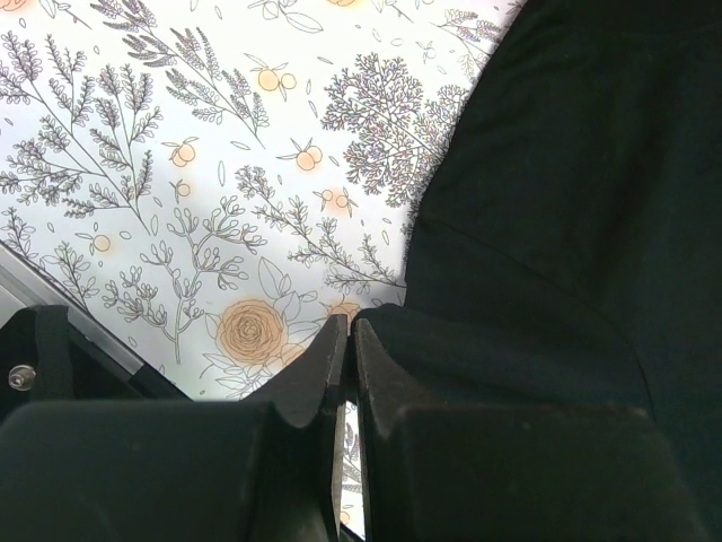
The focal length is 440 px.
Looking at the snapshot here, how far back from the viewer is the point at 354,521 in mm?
285

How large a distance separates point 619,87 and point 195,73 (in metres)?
0.244

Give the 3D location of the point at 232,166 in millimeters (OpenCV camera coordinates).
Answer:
(-66, -60, 246)

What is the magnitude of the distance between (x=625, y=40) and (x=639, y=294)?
153mm

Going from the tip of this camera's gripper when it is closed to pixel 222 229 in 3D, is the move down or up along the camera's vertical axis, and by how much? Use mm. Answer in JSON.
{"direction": "up", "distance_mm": 44}

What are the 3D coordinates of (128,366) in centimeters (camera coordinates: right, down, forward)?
(-13.0, 5.3, 25.6)

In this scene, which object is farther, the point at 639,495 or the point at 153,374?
the point at 153,374

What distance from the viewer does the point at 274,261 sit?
256 mm

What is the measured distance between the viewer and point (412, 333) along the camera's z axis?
0.254 meters

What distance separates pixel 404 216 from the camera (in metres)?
0.259

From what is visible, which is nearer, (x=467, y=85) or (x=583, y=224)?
(x=467, y=85)

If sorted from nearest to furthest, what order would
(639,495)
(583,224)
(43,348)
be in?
(639,495) → (43,348) → (583,224)

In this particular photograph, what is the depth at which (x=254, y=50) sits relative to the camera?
9.41 inches

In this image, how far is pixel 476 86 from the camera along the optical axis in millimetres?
253

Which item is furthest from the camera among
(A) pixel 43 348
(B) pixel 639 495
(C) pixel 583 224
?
(C) pixel 583 224

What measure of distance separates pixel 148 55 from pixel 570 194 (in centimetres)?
25.4

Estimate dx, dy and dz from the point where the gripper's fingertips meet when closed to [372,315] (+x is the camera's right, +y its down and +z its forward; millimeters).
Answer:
(13, 5, 105)

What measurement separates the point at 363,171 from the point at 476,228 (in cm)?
7.5

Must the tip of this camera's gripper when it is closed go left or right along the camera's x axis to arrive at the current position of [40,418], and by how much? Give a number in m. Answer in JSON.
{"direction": "left", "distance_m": 0.023}

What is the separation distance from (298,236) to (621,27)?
224 mm

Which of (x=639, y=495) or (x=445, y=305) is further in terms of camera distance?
(x=445, y=305)

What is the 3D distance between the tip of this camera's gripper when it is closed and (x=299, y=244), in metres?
0.116

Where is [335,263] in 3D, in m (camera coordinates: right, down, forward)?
(-0.010, -0.007, 0.259)

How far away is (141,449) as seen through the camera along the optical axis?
3.2 cm

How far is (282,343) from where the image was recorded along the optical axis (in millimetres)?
263

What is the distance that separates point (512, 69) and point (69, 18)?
0.793 feet

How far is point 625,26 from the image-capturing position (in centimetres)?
25.5
